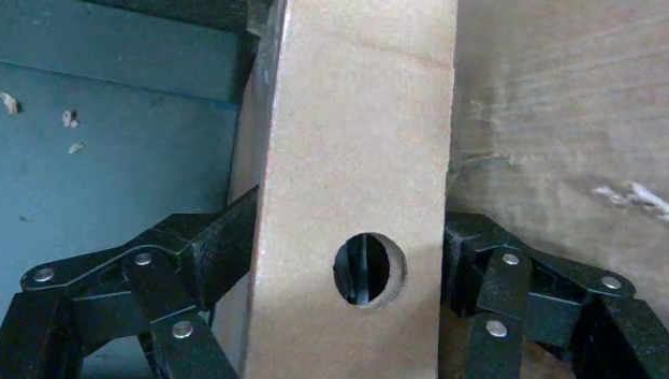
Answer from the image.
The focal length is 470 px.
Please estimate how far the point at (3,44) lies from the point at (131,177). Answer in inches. 3.7
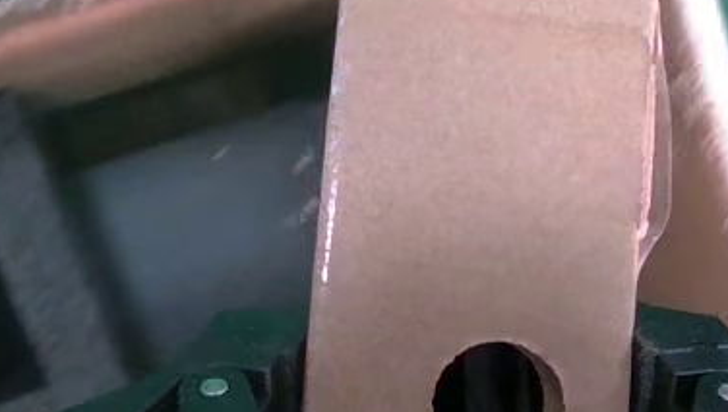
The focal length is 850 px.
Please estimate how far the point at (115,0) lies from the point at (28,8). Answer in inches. 1.6
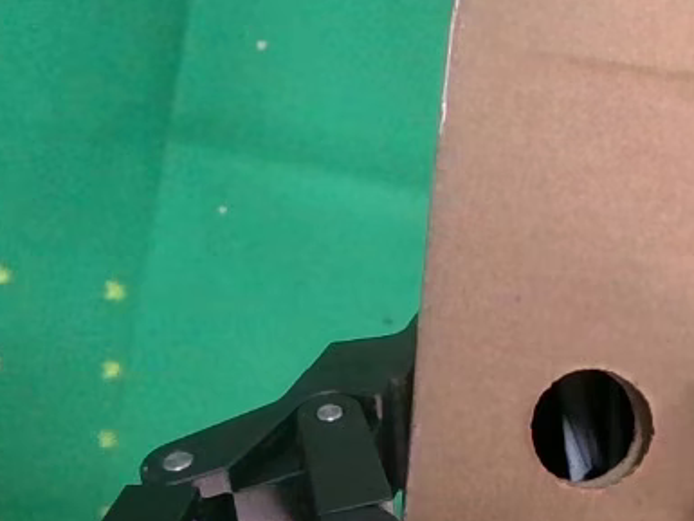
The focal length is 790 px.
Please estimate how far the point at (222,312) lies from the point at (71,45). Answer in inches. 8.8
